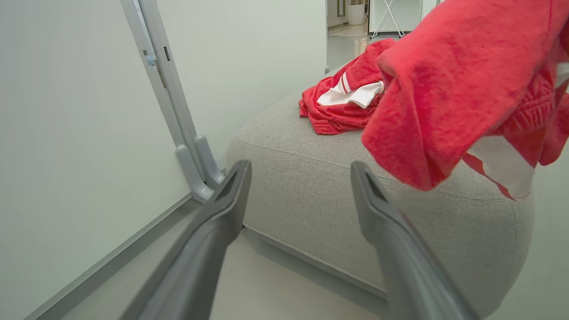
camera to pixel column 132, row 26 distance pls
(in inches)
21.7 inches.
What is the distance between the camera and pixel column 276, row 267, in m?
Pixel column 276, row 267 sits about 0.608 metres away.
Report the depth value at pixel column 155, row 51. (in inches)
It's 24.0 inches away.
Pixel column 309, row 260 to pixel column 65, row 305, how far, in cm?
Best guess: 58.9 centimetres.
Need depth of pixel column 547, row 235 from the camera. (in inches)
22.0 inches from the camera.
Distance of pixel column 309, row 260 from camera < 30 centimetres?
No
